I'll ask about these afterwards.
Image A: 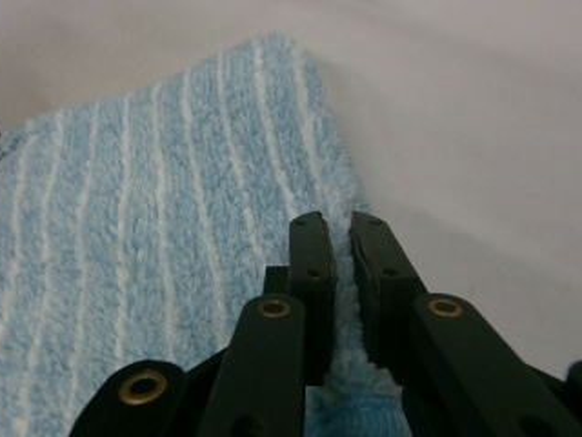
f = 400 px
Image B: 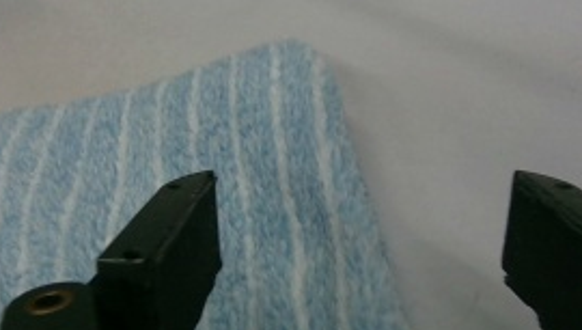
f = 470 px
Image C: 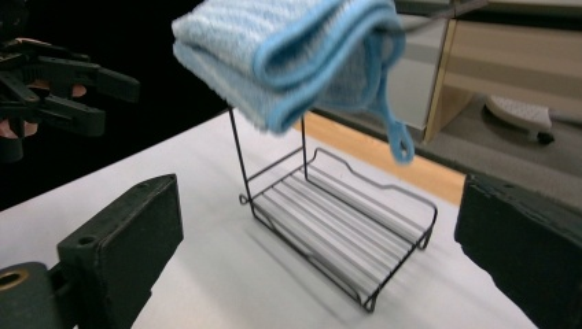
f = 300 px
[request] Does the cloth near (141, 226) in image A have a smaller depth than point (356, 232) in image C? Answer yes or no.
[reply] yes
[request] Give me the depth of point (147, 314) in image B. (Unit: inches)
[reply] 2.7 in
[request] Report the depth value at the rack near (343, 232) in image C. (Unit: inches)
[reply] 15.1 in
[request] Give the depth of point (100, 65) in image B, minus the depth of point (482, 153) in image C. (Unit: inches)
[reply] -48.7 in
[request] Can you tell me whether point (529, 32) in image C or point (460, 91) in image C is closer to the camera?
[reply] point (529, 32) in image C
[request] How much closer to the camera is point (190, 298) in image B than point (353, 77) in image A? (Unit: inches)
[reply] 2.7 in
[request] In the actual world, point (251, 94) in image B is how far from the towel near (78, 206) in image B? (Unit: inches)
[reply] 2.5 in
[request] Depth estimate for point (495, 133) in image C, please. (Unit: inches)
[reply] 61.9 in
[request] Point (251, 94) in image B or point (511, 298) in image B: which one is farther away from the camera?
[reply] point (251, 94) in image B
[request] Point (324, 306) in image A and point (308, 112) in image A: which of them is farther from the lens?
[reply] point (308, 112) in image A
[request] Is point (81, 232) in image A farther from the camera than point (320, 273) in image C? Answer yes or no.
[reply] no
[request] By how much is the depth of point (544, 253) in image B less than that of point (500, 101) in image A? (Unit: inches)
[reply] 2.1 in
